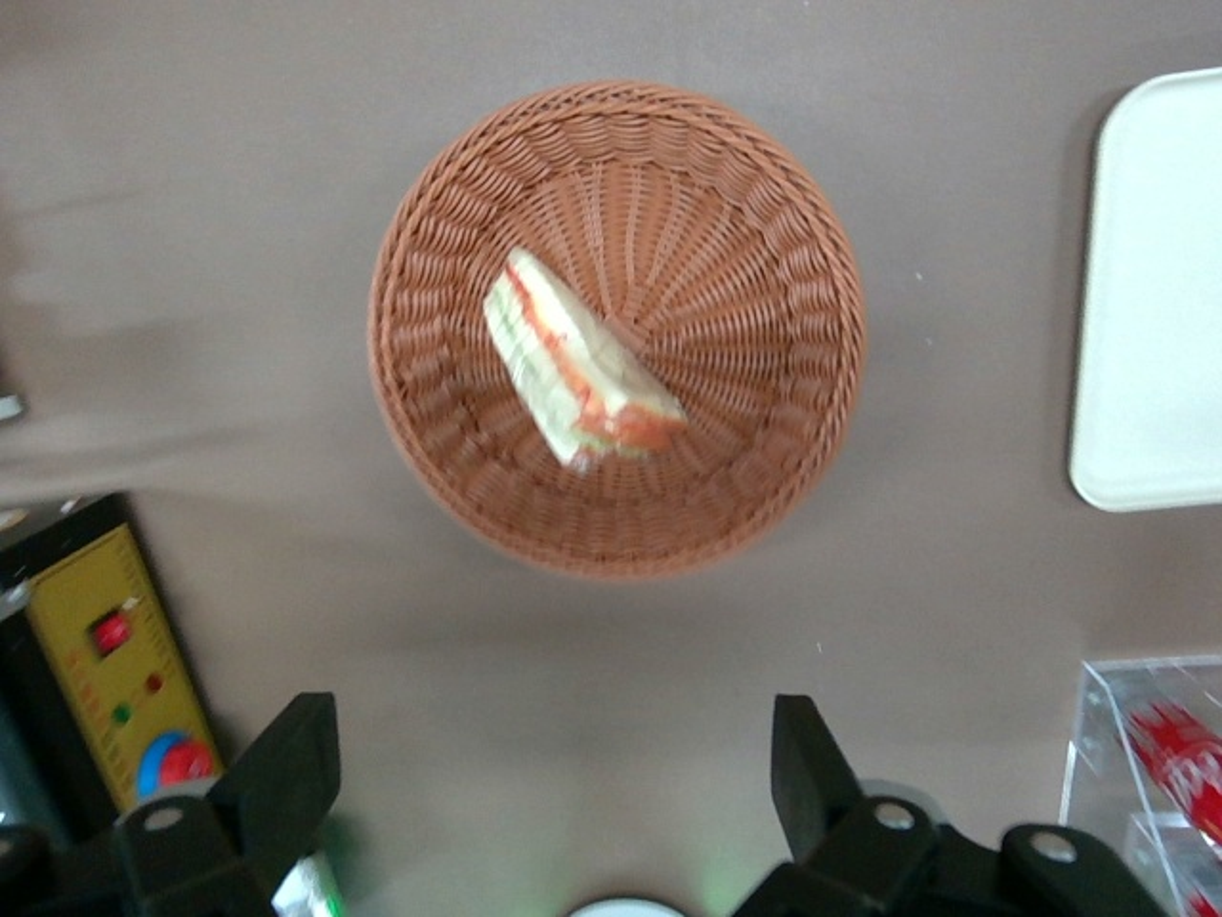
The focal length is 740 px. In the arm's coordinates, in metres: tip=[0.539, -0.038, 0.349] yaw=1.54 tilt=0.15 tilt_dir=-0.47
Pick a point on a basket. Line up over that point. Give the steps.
Basket: at (690, 230)
Spot straight below the gripper: (618, 435)
Offset right in the picture ≈ 0.038 m
Offset up in the picture ≈ 0.102 m
Picture right, in the arm's axes = (cos(yaw), sin(yaw)) = (cos(1.54), sin(1.54)) = (0.031, 1.000)
Picture up, in the arm's axes = (-sin(yaw), cos(yaw)) = (-1.000, 0.031)
Move = offset right · picture right + offset up · picture up = 0.038 · (0.031, 1.000) + 0.102 · (-1.000, 0.031) = (-0.101, 0.041) m
New position = tip + move = (0.539, -0.038) + (-0.101, 0.041) = (0.438, 0.003) m
Distance to move = √((-0.101)² + 0.041²) = 0.109 m
Already lined up (within 0.02 m)? 0.109 ≥ 0.02, so no
